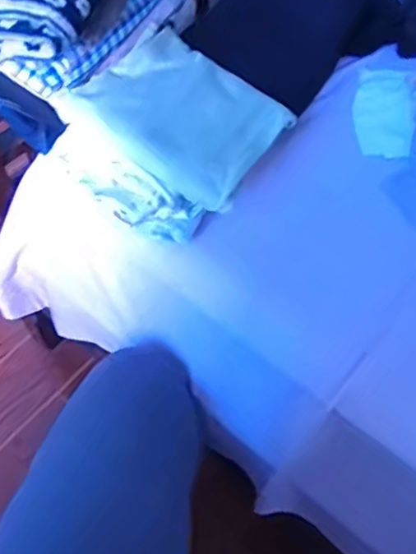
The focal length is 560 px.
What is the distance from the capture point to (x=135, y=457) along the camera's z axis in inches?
25.81

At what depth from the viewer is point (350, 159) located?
726 millimetres

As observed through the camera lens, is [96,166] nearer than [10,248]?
Yes

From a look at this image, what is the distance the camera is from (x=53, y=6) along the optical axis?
50.9 cm

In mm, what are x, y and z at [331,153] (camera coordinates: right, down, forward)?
(160, -161, 726)

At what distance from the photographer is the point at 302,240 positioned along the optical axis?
67.3 cm

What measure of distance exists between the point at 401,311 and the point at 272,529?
43.1 centimetres

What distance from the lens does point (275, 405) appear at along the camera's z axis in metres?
0.648

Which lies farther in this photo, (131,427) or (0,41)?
(131,427)

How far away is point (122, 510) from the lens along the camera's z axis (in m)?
0.631

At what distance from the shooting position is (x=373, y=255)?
0.664 meters

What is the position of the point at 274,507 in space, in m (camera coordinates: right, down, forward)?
(0.083, 0.291, 0.739)

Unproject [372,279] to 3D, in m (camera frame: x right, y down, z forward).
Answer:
(0.189, 0.002, 0.654)

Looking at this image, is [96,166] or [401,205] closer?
[96,166]

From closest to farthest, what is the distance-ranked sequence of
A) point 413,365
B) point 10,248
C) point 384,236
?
point 413,365 → point 384,236 → point 10,248

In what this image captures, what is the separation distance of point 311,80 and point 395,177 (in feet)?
1.058

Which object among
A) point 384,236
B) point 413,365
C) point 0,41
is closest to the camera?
point 0,41

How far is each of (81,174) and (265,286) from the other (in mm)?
248

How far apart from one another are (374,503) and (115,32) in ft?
1.940

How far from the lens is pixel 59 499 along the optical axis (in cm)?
61.9

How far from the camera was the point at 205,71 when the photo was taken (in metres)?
0.673

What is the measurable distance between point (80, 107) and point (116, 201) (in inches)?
4.43

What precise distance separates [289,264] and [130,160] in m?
0.221
